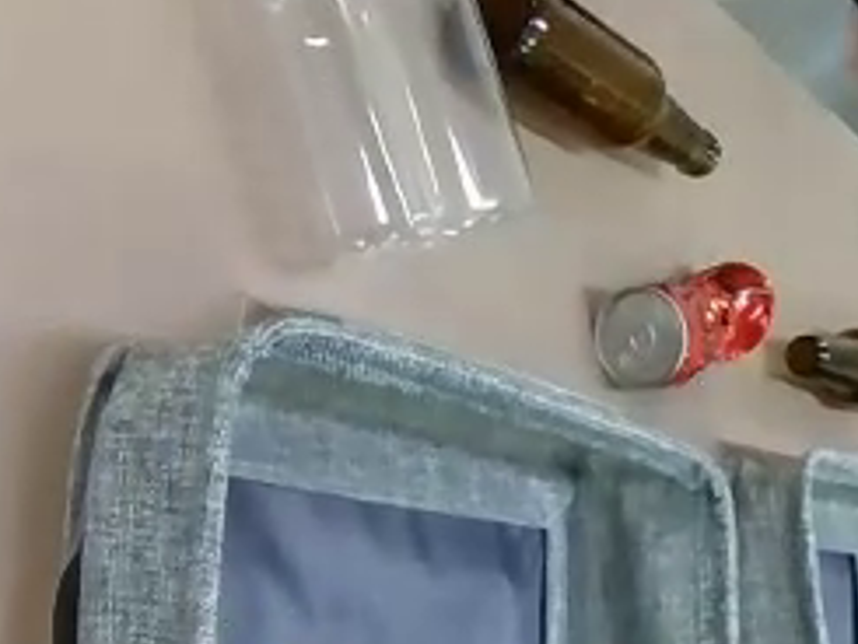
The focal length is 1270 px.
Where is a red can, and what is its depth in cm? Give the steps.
Location: (663, 330)
Endpoints: (673, 280), (699, 371)
Size in pixels = √((699 - 673)² + (371 - 280)²) = 95 px
Actual size ≈ 4.6 cm
Distance from the camera = focal length × actual size / size in pixels = 1270 × 4.6 / 95 = 61.5 cm
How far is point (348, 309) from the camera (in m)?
0.49
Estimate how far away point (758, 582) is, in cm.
60.2
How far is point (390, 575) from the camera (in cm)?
47.8
